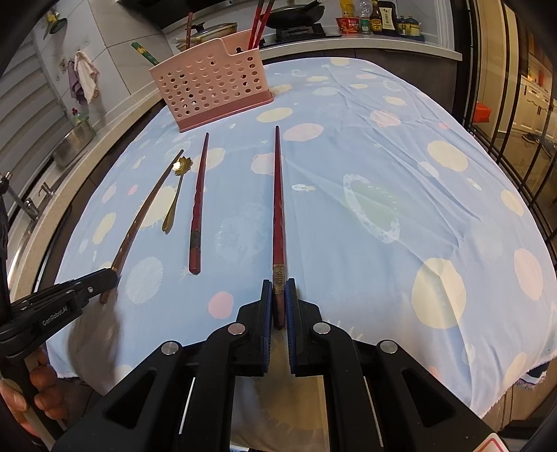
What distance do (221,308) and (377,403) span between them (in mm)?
110

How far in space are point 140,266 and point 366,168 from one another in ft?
0.751

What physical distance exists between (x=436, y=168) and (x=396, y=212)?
8.1 centimetres

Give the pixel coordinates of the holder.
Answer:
[212, 85]

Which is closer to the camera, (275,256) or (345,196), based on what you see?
(275,256)

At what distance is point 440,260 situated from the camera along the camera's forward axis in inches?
4.48

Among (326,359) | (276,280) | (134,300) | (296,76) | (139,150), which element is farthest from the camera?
(296,76)

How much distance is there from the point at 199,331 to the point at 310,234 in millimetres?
102

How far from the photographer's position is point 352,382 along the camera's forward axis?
4.7cm

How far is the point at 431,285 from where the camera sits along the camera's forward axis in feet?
0.351

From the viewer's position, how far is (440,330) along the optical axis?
90mm

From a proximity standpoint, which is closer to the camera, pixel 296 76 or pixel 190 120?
pixel 190 120

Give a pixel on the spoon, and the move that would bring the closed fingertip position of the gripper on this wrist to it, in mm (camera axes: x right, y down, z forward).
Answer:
(183, 166), offset (-121, -120, 111)

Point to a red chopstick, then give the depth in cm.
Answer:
(277, 194), 17.6 cm

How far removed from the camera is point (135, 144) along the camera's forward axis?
402 mm

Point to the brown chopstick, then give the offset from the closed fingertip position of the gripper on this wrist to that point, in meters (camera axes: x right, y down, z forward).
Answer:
(140, 217), offset (-0.167, -0.056, 0.088)

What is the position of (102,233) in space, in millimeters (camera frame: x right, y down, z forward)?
(-248, 0, 226)

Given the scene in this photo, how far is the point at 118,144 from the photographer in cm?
48.5

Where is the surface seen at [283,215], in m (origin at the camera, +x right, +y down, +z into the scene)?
(0.003, -0.014, 0.166)

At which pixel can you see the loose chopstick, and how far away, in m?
(198, 201), 0.198 m

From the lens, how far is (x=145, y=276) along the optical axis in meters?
0.163

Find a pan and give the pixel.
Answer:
(296, 13)

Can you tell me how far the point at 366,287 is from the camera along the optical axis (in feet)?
0.391
